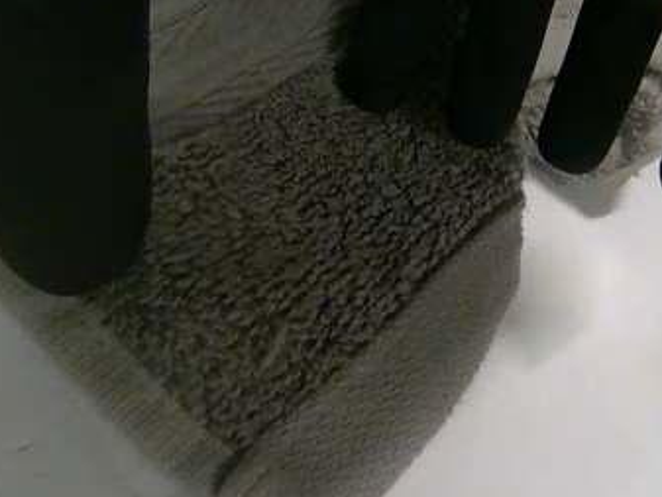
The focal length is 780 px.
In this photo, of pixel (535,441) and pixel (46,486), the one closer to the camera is pixel (46,486).
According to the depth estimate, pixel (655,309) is 232 millimeters from the camera.
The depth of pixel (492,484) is 143 millimeters.
